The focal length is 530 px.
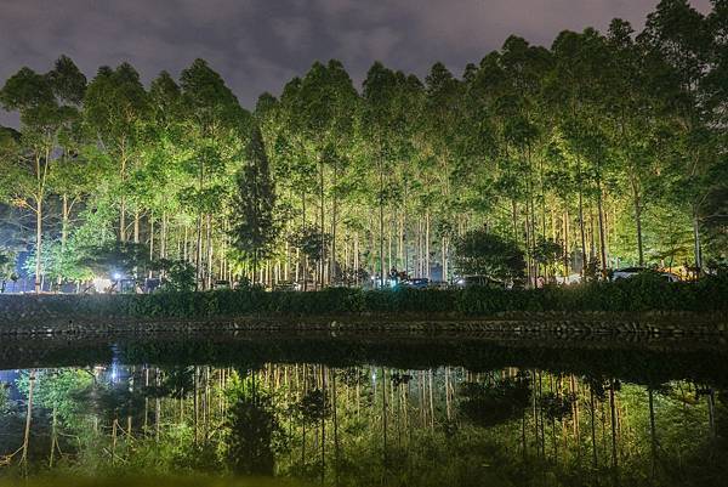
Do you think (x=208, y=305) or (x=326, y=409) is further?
(x=208, y=305)

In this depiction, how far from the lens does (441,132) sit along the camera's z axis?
1549 inches

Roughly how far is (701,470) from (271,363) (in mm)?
14084

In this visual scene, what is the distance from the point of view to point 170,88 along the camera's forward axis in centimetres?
3916

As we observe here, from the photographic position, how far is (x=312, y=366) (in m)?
18.0

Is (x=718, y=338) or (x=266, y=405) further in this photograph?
(x=718, y=338)

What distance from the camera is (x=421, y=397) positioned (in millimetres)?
12617

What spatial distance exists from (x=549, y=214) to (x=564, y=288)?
20.9 metres

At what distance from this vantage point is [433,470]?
7.64 meters

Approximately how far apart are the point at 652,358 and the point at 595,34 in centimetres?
2290

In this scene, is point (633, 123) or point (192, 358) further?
point (633, 123)

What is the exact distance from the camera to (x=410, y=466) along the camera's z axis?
7836mm

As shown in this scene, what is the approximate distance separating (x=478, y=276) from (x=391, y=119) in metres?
12.1

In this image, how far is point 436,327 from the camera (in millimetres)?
28594

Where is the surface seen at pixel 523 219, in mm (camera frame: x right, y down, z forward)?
(12619, -1919, 41594)

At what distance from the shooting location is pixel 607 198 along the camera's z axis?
139 feet

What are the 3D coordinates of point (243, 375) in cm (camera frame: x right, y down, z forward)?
(-377, 413, 1642)

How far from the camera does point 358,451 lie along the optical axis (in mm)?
8719

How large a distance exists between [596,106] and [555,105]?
7.92ft

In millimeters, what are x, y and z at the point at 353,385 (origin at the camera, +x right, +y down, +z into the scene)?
(-282, 3884, 14391)

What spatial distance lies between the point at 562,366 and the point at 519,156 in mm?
20942

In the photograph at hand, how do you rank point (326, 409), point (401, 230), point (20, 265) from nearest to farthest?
1. point (326, 409)
2. point (401, 230)
3. point (20, 265)

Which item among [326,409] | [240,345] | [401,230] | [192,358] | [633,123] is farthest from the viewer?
[401,230]
